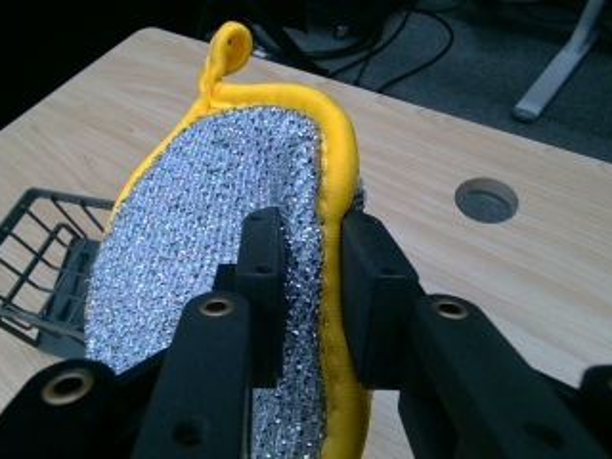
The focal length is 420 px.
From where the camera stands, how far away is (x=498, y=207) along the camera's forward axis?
363 millimetres

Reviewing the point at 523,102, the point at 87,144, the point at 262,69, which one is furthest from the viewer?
the point at 523,102

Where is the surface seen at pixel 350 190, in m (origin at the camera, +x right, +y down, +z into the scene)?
(0.011, -0.009, 0.102)

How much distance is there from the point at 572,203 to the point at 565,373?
0.144 metres

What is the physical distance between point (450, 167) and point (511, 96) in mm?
1170

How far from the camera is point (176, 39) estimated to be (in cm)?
57.6

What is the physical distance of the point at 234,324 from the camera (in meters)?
0.066

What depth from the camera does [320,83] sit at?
48.1cm

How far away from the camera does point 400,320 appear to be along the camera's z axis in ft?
0.255

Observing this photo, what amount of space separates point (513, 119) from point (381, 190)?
1127mm

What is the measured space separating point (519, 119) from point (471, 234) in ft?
3.747

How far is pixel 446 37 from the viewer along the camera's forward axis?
158.9 centimetres

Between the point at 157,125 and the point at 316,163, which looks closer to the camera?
the point at 316,163

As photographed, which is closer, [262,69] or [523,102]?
[262,69]

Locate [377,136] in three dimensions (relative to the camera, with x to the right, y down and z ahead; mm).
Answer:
(70, -92, 419)

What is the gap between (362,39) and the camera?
164.5 cm

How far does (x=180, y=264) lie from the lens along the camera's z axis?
11.1cm

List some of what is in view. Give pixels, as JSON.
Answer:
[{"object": "rack", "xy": [27, 262]}]
